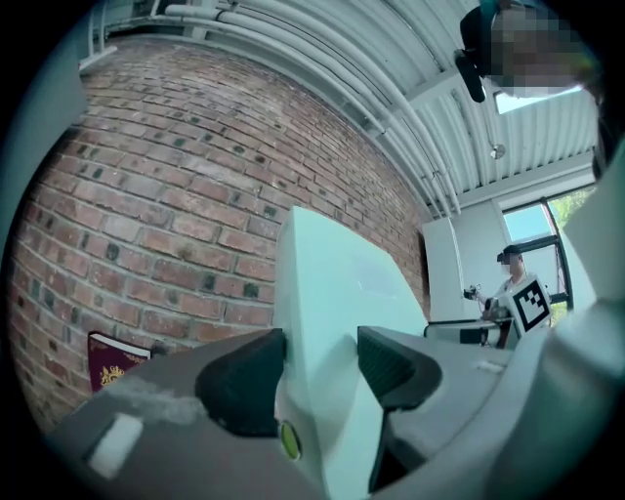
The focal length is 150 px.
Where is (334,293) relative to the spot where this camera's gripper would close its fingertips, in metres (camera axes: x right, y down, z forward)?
(0.007, -0.019, 0.006)

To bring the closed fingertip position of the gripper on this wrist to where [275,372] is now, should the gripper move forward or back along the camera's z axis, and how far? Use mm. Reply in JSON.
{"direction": "back", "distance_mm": 34}

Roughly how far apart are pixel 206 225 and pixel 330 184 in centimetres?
51.0

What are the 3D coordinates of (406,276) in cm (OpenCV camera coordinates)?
(61.2, 17.1, 90.1)

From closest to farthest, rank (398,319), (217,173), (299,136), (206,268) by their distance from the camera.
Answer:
(398,319) → (206,268) → (217,173) → (299,136)

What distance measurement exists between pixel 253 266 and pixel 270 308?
4.70 inches

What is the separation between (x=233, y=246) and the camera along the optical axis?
34.3 cm

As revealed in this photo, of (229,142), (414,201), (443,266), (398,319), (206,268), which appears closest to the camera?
(398,319)

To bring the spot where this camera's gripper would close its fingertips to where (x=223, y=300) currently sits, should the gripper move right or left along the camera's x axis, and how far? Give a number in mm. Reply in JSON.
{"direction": "left", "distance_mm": 228}

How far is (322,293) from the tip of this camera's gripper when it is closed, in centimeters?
2.1

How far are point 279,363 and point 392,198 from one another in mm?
1229

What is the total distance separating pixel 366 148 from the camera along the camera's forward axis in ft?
3.275

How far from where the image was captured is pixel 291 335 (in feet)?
0.296

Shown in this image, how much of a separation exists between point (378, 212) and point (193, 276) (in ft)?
2.969

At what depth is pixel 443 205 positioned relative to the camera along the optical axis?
5.391ft

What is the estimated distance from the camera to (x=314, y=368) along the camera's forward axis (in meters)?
0.076

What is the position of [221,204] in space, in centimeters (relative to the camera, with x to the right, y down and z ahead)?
(-25.3, -12.5, 34.0)

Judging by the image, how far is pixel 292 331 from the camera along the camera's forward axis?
0.091 metres

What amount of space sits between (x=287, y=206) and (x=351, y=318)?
1.390 feet

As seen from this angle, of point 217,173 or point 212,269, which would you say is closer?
point 212,269

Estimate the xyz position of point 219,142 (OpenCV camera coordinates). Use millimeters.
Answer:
(-311, -351, 354)

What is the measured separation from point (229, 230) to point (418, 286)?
1271 millimetres

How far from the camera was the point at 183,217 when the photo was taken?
278mm

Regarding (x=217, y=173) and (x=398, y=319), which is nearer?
(x=398, y=319)

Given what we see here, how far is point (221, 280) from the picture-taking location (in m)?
0.310

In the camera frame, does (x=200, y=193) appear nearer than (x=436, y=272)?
Yes

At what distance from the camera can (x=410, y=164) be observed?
1.274 m
